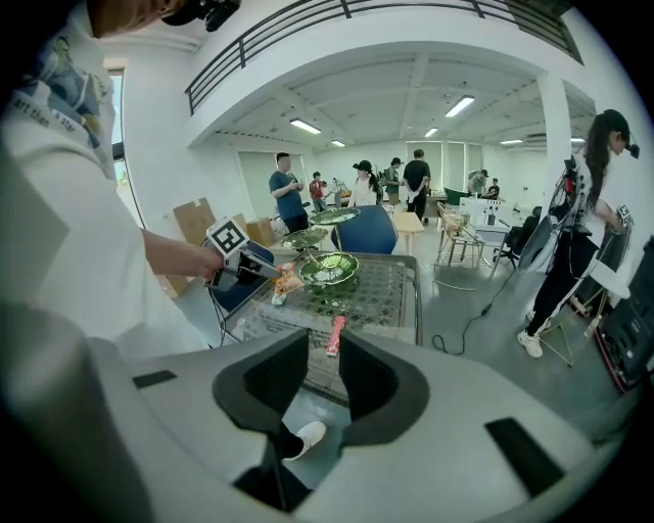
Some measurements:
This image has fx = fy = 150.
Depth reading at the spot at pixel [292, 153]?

The z-distance from the camera to the spot at pixel [292, 153] is 508 cm.

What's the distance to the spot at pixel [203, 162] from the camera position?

The image puts the spot at pixel [203, 162] at a depth of 247 cm.

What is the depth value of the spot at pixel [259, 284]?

From where the picture was taken, the spot at pixel [259, 284] is about 94 cm away.

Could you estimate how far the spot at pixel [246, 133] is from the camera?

The camera's distance to the spot at pixel [246, 133] comes out to 309 cm.

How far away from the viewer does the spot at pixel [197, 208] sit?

The camera is separated from the spot at pixel [197, 208] by 239 cm.

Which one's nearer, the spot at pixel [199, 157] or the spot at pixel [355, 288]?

Looking at the spot at pixel [199, 157] and the spot at pixel [355, 288], what sits nearer the lens is the spot at pixel [355, 288].

